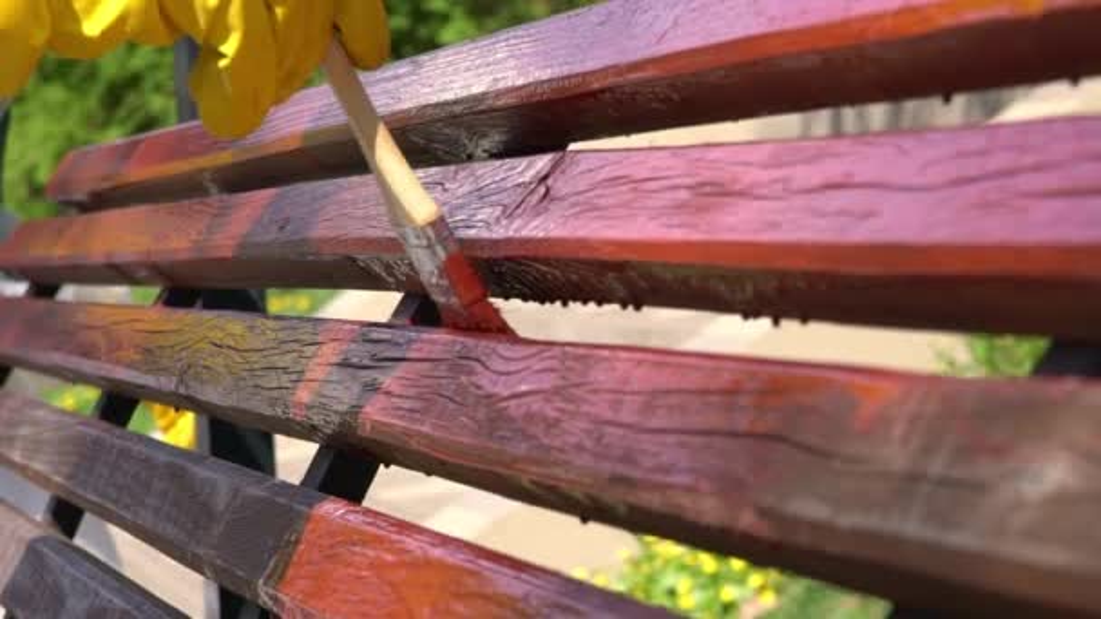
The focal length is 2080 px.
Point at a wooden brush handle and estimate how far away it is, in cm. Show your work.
Pixel: (379, 145)
Edge pixels: (330, 46), (422, 227)
Size in the image = sqrt((422 - 330)^2 + (227 - 46)^2) = 203 px
Actual size: about 9.3 cm
Distance = focal length * actual size / size in the image = 2080 * 9.3 / 203 = 95.3 cm
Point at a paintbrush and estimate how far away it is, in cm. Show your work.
Pixel: (415, 210)
Edge pixels: (328, 55), (480, 330)
Size in the image = sqrt((480 - 328)^2 + (330 - 55)^2) = 314 px
Actual size: about 14.5 cm
Distance = focal length * actual size / size in the image = 2080 * 14.5 / 314 = 96.1 cm
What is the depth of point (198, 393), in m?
1.16
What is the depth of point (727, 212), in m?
0.83
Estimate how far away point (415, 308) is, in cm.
102.0
